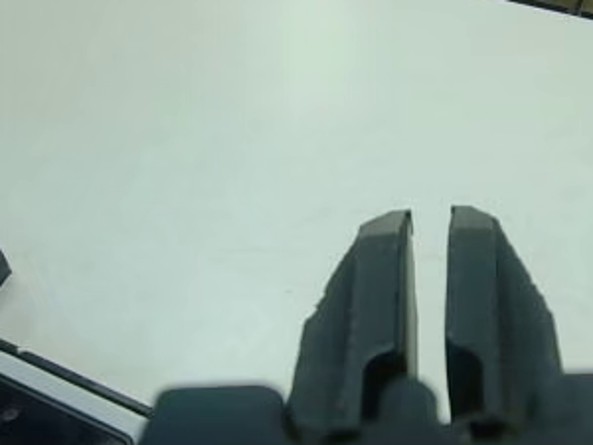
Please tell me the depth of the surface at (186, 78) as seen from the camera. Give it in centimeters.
43.2
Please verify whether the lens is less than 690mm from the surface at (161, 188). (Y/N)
Y
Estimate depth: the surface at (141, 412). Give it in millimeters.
203
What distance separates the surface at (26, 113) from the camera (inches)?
15.8
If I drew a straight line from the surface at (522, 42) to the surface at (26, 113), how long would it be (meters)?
0.365
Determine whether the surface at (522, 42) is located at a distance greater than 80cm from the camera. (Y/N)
N
